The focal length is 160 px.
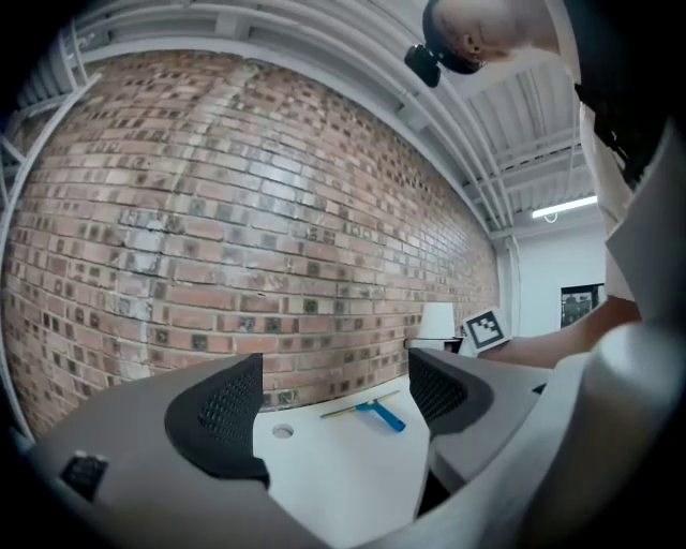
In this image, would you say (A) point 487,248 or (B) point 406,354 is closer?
(B) point 406,354

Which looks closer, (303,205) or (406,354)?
(303,205)

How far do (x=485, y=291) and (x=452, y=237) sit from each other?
1.407 m

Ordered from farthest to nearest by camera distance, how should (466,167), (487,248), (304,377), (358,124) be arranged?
1. (487,248)
2. (466,167)
3. (358,124)
4. (304,377)

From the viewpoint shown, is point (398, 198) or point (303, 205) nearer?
point (303, 205)

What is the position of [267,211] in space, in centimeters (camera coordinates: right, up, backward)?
(-23.3, 19.2, -46.0)

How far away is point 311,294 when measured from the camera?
0.516m

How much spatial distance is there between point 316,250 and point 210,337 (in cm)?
41.1

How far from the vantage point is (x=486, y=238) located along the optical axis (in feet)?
8.026

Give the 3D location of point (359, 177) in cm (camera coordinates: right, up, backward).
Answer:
(8.1, 45.3, -69.8)

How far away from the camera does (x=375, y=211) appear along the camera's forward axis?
0.727m

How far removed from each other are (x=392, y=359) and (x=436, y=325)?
0.284 meters

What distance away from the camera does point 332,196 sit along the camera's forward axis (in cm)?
60.1

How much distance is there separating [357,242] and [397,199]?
429 millimetres

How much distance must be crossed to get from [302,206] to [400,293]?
58.4cm

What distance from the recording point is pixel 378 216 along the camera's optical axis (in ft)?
2.417

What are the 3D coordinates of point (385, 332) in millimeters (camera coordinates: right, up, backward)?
(190, -265, -683)

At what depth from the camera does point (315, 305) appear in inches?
20.46

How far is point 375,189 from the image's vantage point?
75.1 cm

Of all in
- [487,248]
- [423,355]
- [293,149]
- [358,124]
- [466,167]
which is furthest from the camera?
[487,248]

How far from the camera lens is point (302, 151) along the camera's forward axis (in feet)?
1.787

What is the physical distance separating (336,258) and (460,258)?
4.516 ft

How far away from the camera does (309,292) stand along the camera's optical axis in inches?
20.18
